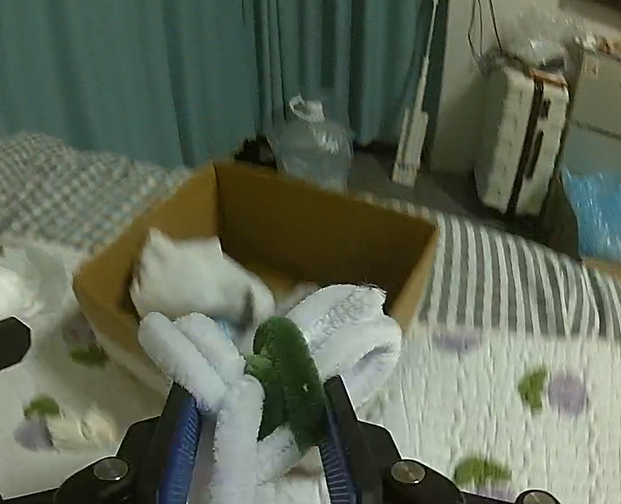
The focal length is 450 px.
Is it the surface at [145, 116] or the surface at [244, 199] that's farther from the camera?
the surface at [145, 116]
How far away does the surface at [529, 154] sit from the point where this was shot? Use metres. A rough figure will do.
roughly 1.6 meters
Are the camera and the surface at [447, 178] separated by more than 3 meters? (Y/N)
N
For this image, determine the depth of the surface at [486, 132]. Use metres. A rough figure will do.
roughly 1.8 meters
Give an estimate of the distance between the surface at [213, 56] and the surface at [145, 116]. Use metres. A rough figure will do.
roughly 0.5 meters
